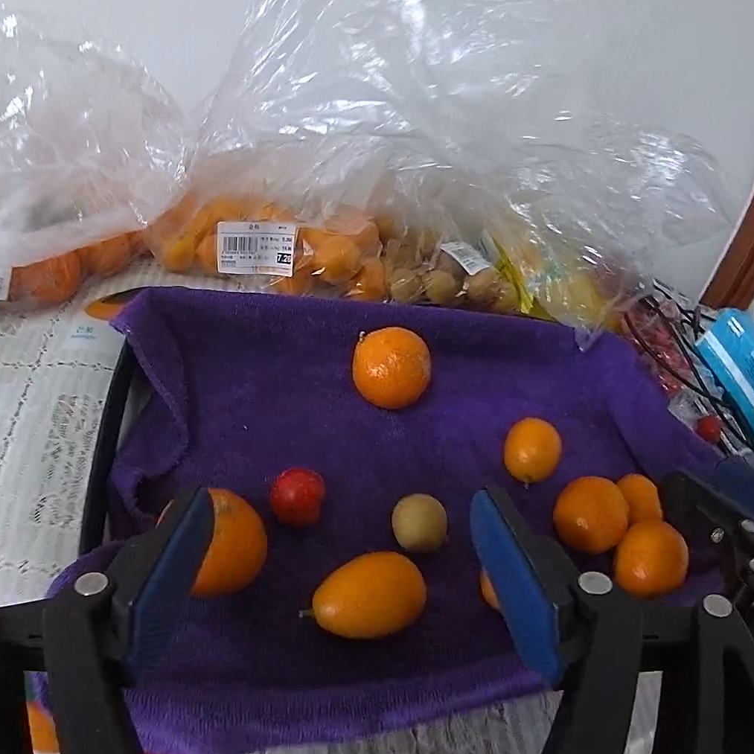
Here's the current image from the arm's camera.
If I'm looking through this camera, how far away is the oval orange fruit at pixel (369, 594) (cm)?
14.8 cm
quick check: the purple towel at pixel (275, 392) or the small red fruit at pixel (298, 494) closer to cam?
the small red fruit
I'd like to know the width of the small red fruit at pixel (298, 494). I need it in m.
0.022 m
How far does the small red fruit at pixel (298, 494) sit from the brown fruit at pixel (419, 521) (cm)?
5.1 cm
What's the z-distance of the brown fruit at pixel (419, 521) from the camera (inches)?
7.2 in
